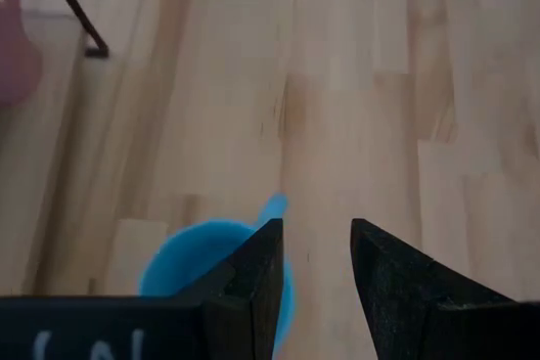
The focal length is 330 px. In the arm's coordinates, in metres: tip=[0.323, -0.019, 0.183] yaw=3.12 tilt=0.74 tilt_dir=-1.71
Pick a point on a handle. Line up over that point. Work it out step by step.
Handle: pixel (277, 206)
Spot straight below the gripper: (281, 283)
Error right in the image ≈ -0.005 m
Error up in the image ≈ 0.067 m
Image right, in the arm's axes = (cos(yaw), sin(yaw)) = (cos(3.12), sin(3.12)) = (-1.000, 0.022)
Image up, in the arm's axes = (-sin(yaw), cos(yaw)) = (-0.022, -1.000)
Move = error right * image right + error up * image up = -0.005 * (-1.000, 0.022) + 0.067 * (-0.022, -1.000) = (0.004, -0.067) m
New position = tip + move = (0.323, -0.019) + (0.004, -0.067) = (0.327, -0.086) m
Length of the move = sqrt(0.004^2 + (-0.067)^2) = 0.067 m
Lined up to begin with (within 0.02 m)? 0.067 >= 0.02, so no
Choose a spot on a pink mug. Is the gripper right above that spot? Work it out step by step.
Pink mug: pixel (2, 61)
Spot straight below the gripper: (281, 283)
Error right in the image ≈ -0.197 m
Error up in the image ≈ 0.131 m
Image right, in the arm's axes = (cos(yaw), sin(yaw)) = (cos(3.12), sin(3.12)) = (-1.000, 0.022)
Image up, in the arm's axes = (-sin(yaw), cos(yaw)) = (-0.022, -1.000)
Move = error right * image right + error up * image up = -0.197 * (-1.000, 0.022) + 0.131 * (-0.022, -1.000) = (0.194, -0.135) m
New position = tip + move = (0.323, -0.019) + (0.194, -0.135) = (0.517, -0.154) m
Length of the move = sqrt(0.194^2 + (-0.135)^2) = 0.236 m
Lined up (within 0.02 m)? 0.236 >= 0.02, so no
